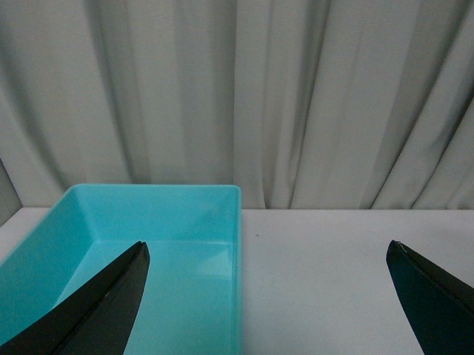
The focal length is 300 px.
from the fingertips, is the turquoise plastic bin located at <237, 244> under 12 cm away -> Nope
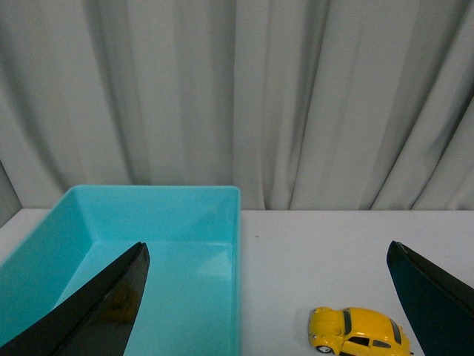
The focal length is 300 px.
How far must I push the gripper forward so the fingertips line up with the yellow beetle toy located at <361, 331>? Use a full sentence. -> Along where the gripper points, the separation between its tips and the yellow beetle toy located at <361, 331> is 10.8 cm.
